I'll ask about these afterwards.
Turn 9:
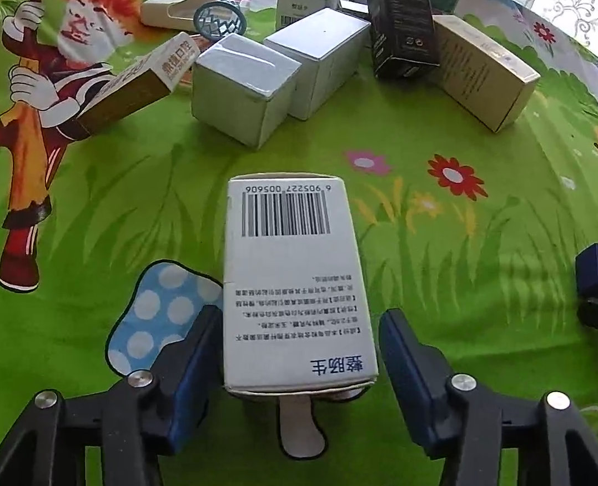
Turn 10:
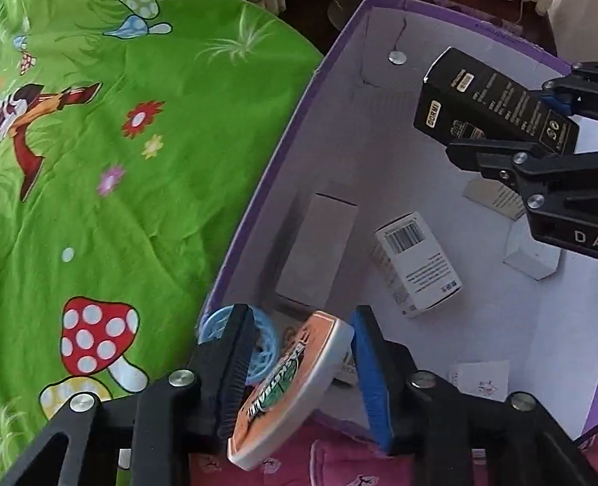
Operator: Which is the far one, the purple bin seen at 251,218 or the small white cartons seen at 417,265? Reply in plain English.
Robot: The small white cartons is farther.
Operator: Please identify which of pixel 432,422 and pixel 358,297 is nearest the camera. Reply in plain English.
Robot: The nearer one is pixel 432,422.
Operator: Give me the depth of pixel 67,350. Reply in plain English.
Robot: Maybe 6.2 inches.
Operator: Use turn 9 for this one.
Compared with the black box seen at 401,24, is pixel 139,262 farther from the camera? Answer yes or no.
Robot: no
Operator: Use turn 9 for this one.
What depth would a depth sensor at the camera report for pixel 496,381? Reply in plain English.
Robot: About 4.9 inches from the camera.
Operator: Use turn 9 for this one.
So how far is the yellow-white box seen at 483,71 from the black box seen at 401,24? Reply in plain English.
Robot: They're about 2.6 inches apart.
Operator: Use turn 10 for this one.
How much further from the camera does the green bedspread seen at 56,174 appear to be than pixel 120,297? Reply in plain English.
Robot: Around 1.3 inches deeper.
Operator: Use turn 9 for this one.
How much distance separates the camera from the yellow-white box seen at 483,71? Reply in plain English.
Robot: Estimated at 7.3 inches.
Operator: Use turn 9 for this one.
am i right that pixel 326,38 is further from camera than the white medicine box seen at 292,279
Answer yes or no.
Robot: yes
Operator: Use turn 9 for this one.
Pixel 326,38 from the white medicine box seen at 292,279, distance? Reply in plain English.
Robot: approx 5.7 inches
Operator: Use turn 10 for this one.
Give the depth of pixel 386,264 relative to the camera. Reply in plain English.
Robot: It's about 9.6 inches away.
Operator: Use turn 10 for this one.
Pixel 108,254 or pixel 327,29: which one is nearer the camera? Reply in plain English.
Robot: Pixel 108,254 is closer.
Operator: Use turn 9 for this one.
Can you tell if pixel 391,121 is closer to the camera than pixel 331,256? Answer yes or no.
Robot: no
